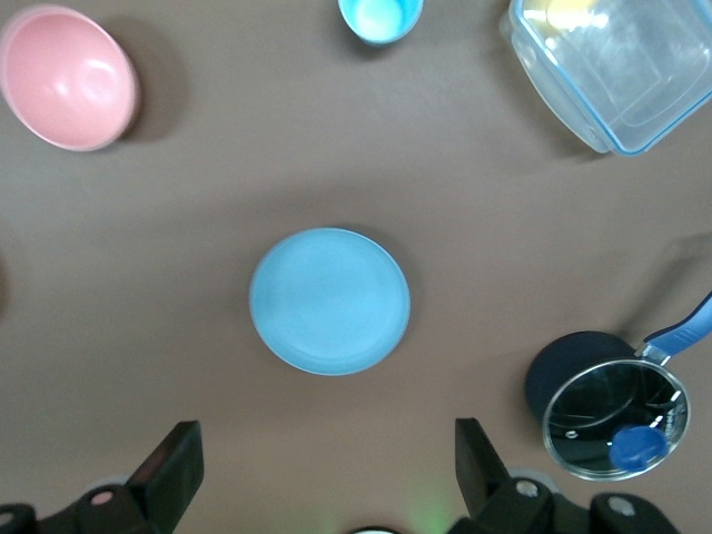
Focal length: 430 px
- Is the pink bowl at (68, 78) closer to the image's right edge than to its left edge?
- no
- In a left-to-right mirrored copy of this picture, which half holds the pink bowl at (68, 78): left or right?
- right
